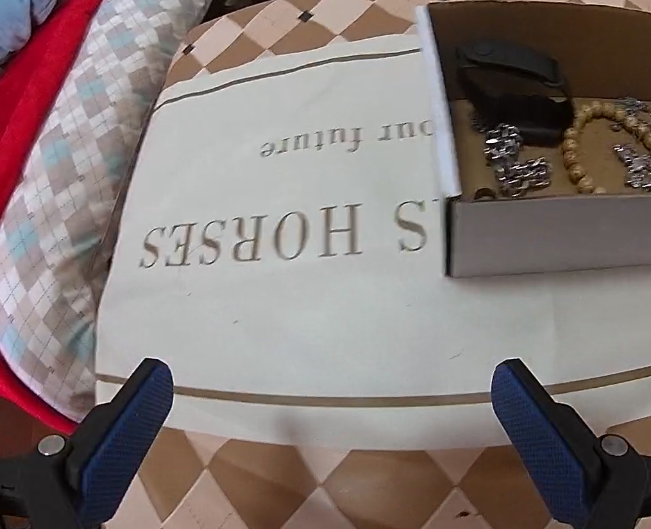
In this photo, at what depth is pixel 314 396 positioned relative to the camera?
17.8cm

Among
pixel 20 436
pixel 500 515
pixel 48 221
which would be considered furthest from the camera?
pixel 20 436

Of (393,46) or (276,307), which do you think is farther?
(393,46)

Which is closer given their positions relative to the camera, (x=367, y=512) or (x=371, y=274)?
(x=367, y=512)

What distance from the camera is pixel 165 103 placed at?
298 mm

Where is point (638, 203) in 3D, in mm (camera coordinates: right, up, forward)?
(110, 20, 105)

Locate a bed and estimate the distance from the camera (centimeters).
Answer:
[26, 81], 33.5 centimeters

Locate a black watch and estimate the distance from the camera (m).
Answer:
(514, 81), 0.164 m

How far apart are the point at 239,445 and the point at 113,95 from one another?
358mm

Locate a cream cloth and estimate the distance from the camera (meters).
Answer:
[263,261], 0.213 meters

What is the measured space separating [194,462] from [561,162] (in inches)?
10.05

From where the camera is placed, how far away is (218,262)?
22.1 centimetres

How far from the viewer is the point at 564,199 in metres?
0.110

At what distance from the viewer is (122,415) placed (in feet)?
0.261

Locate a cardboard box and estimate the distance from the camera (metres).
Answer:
(584, 235), 0.131 metres

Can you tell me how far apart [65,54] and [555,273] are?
530 mm

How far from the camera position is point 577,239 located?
5.27 inches

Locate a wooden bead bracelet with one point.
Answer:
(573, 154)

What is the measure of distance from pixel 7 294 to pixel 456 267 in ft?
1.094

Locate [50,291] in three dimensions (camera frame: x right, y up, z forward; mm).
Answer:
(-224, -24, 264)

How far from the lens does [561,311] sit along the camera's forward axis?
0.526 ft

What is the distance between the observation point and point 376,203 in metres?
0.207
